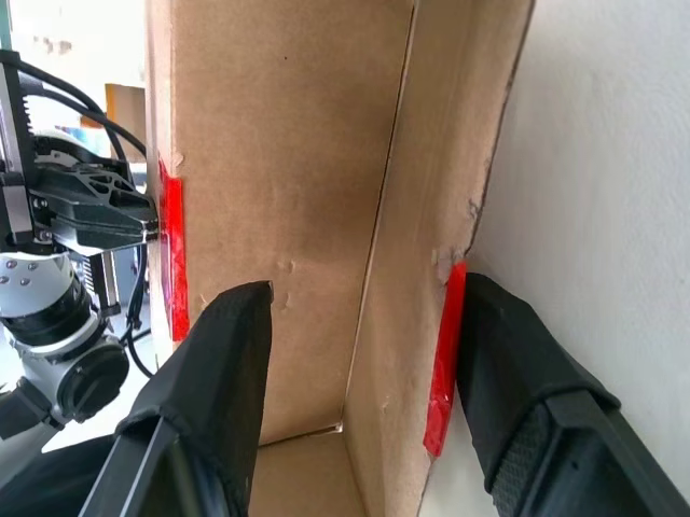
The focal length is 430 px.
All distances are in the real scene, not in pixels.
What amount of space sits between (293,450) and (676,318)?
0.499ft

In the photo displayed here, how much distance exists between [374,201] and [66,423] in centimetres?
34.7

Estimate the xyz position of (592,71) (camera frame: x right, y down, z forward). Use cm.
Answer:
(4.8, -3.5, 7.9)

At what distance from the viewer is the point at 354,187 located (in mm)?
131

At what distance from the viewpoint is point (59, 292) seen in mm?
290

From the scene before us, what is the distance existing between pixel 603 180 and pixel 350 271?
8.2 centimetres

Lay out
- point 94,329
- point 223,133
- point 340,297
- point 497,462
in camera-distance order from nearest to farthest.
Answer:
point 497,462, point 223,133, point 340,297, point 94,329

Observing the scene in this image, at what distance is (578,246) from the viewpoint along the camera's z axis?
0.269 feet

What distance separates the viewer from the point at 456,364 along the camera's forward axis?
8.2 centimetres

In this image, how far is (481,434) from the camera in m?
0.077

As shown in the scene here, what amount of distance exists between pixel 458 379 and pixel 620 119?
2.21 inches

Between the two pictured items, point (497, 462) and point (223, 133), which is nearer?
point (497, 462)

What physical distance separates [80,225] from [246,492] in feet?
0.484

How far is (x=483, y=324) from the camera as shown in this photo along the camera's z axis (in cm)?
8.1

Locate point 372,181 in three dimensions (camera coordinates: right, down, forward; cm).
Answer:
(1.1, -2.4, 13.3)

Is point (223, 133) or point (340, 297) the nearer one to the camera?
point (223, 133)

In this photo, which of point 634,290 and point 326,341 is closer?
point 634,290

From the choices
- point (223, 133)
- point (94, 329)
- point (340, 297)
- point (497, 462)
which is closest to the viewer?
point (497, 462)

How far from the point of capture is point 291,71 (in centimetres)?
10.4

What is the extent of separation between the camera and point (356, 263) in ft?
0.474

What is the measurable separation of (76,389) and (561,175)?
37.4 cm

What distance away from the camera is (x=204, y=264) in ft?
0.394

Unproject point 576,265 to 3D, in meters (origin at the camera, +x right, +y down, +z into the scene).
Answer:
(0.046, 0.001, 0.082)
